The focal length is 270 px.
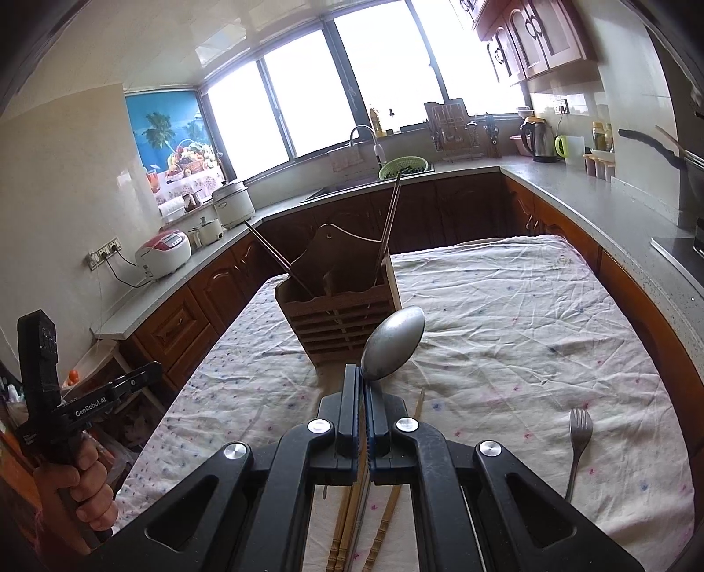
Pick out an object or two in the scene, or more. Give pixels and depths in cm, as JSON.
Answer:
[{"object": "spoon", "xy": [394, 343], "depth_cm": 10.9}]

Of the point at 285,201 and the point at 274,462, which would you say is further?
the point at 285,201

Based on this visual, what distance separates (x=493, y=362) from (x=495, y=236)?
1224 mm

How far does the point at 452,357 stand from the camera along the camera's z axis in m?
0.337

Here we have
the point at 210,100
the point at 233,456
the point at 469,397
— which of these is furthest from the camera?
the point at 210,100

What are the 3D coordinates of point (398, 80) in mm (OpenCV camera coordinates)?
(308, -1655, 1504)

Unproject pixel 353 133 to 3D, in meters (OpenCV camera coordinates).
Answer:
(-0.027, -1.272, 1.771)

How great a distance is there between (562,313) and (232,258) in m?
1.459

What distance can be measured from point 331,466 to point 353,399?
3.1 centimetres

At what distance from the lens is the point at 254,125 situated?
1.921 m

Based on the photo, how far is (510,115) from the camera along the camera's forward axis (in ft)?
4.413

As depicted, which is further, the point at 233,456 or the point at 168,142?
the point at 168,142

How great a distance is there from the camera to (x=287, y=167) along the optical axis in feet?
6.343

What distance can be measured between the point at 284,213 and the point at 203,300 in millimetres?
718

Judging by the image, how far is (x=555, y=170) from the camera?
0.840m

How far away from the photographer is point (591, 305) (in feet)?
1.005

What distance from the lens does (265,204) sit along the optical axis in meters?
2.163

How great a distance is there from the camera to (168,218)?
1.460 metres
